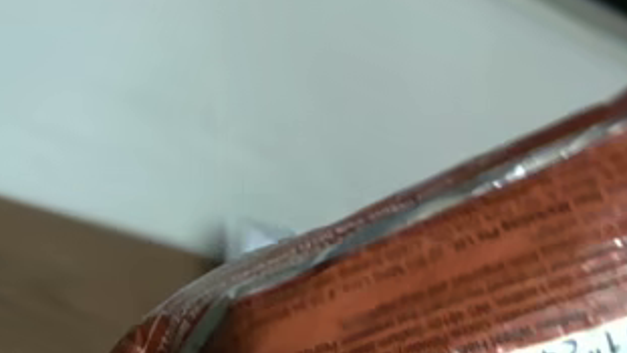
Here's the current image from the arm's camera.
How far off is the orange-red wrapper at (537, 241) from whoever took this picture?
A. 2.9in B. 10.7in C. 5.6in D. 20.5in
A. 2.9in
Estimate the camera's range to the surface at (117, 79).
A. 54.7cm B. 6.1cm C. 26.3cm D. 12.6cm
A. 54.7cm
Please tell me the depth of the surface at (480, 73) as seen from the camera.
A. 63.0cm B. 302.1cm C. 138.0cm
A. 63.0cm
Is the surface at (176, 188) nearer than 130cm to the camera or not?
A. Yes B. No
A. Yes
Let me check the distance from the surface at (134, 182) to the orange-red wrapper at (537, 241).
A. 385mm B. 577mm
B. 577mm
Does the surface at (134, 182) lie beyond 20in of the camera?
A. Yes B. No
A. Yes
